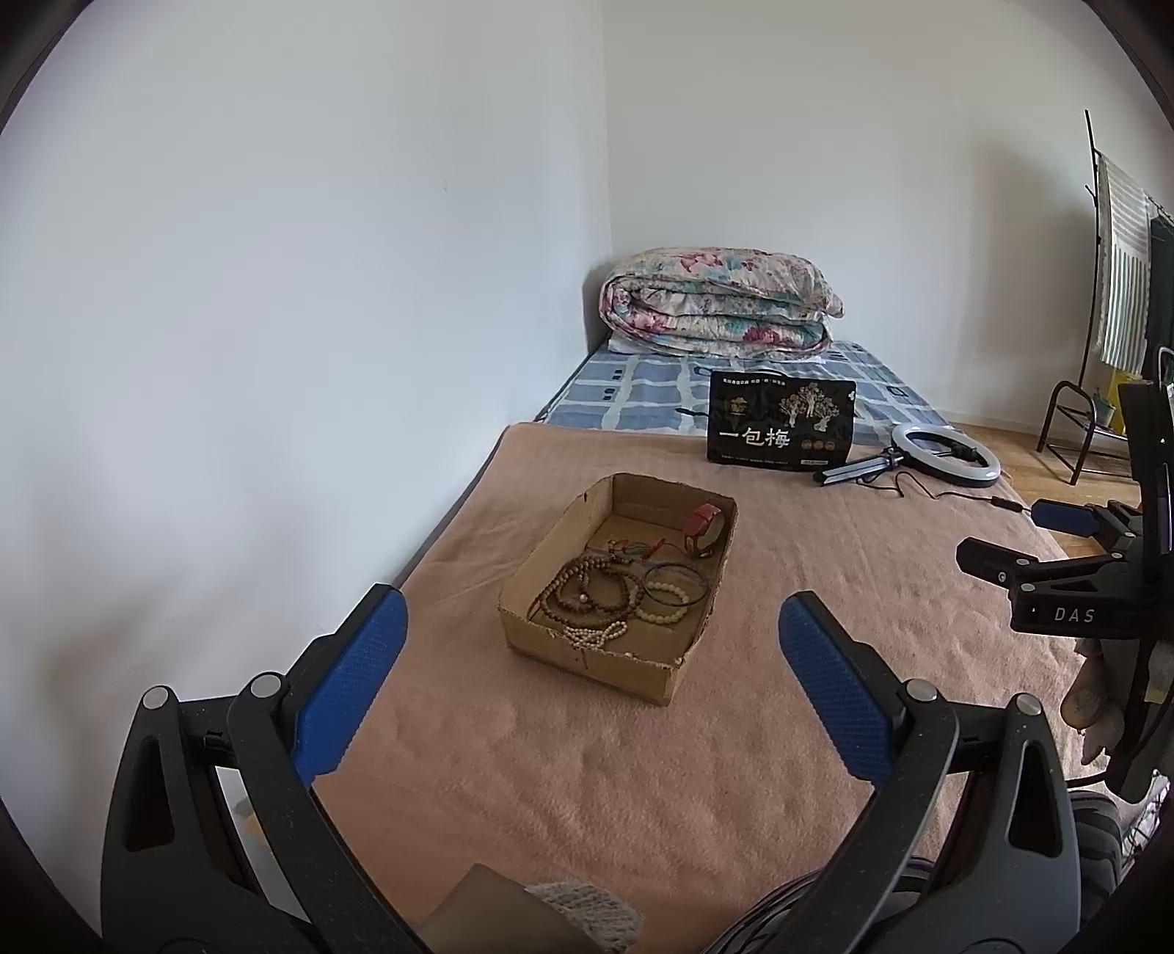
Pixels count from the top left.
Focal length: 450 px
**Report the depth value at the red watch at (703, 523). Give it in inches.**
Somewhere near 18.9 in.

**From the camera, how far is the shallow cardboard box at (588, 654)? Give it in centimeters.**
About 33.7 cm from the camera.

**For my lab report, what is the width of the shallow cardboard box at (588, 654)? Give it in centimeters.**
Approximately 19.1 cm.

